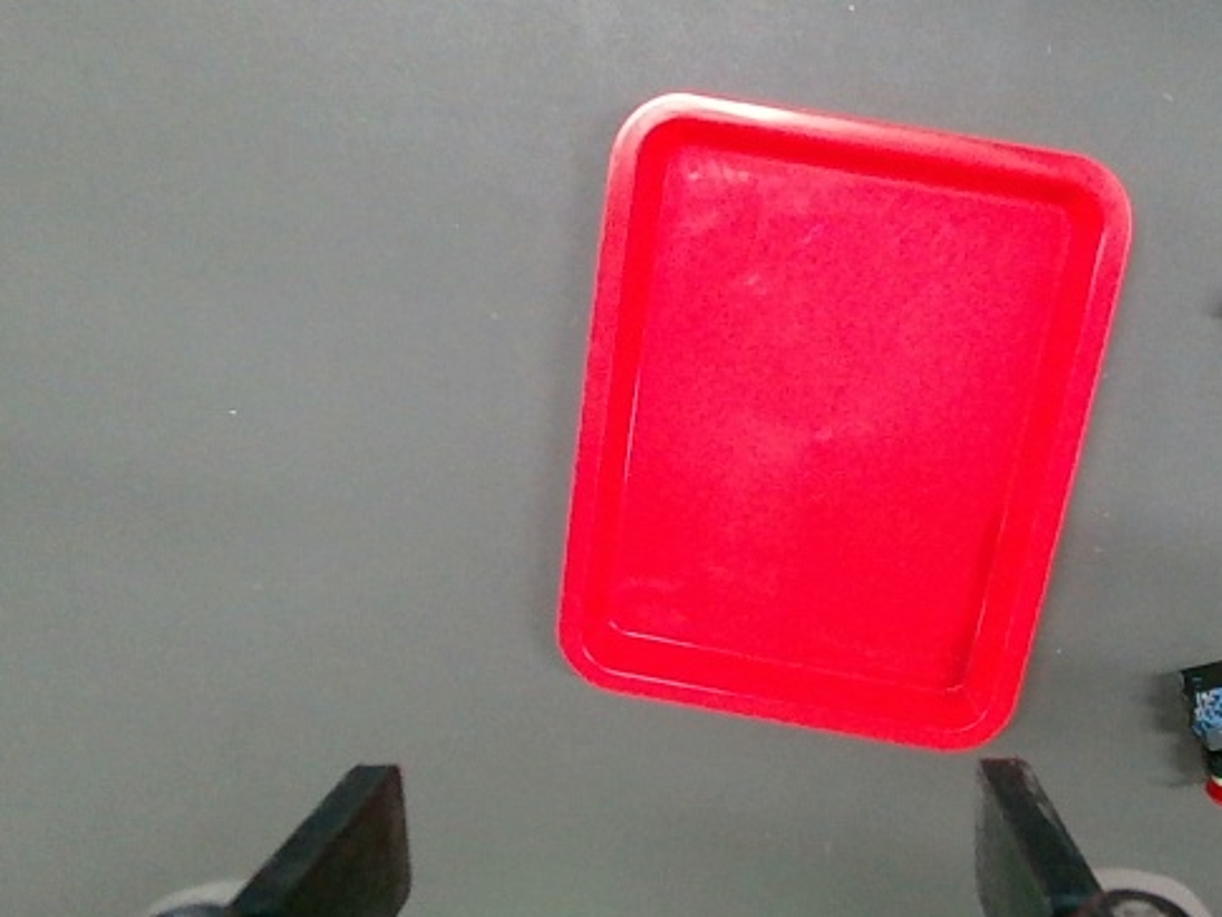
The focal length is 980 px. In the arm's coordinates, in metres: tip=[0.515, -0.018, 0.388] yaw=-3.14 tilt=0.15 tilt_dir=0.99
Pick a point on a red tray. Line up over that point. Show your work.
Red tray: at (837, 419)
Spot straight below the gripper: (794, 420)
Gap right in the image ~ 0.024 m
Gap up in the image ~ 0.001 m
Image right, in the arm's axes = (cos(yaw), sin(yaw)) = (cos(-3.14), sin(-3.14)) = (-1.000, -0.002)
Image up, in the arm's axes = (-sin(yaw), cos(yaw)) = (0.002, -1.000)
Move = gap right * image right + gap up * image up = 0.024 * (-1.000, -0.002) + 0.001 * (0.002, -1.000) = (-0.024, -0.001) m
Target = tip + move = (0.515, -0.018) + (-0.024, -0.001) = (0.491, -0.019) m
Distance to move = sqrt((-0.024)**2 + (-0.001)**2) = 0.024 m
Lined up to begin with (within 0.02 m)? 0.024 >= 0.02, so no
